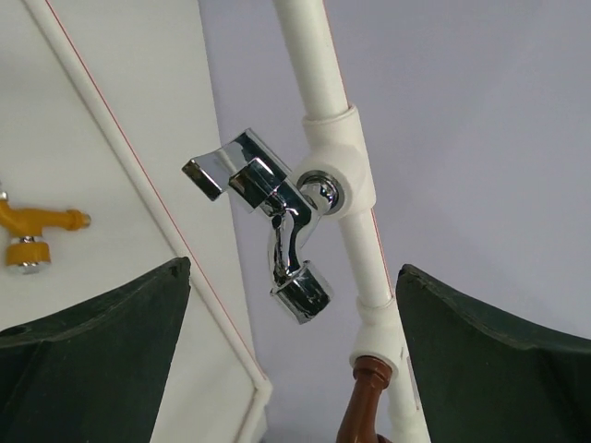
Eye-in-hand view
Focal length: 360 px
**Question:** Which thirds line could the orange-yellow faucet @ x=28, y=253 reach without crossing the centre of the frame: right or left?
**Answer:** left

**Question:** In a camera frame with z pointing forward, is the z-offset from the orange-yellow faucet @ x=28, y=253 to the chrome faucet @ x=245, y=166 negative or positive?
**Answer:** negative

**Question:** If you scatter-plot the objects' pixel coordinates on matplotlib's default y-up axes without inverting them, which of the orange-yellow faucet @ x=28, y=253 or the chrome faucet @ x=245, y=166 is plotted higher?
**Answer:** the orange-yellow faucet

**Question:** Between the claim that the orange-yellow faucet @ x=28, y=253 is further left than the brown faucet @ x=372, y=374 and the claim that the brown faucet @ x=372, y=374 is further left than the orange-yellow faucet @ x=28, y=253, which is correct, the first claim or the second claim?
**Answer:** the first claim

**Question:** Sliding the brown faucet @ x=372, y=374 toward the chrome faucet @ x=245, y=166? Push it right or left, as the camera sees it?
**Answer:** left

**Question:** Suppose a laser rangefinder on the camera measures both. Which reflection returns sooner, the chrome faucet @ x=245, y=166 or the brown faucet @ x=372, y=374?
**Answer:** the chrome faucet

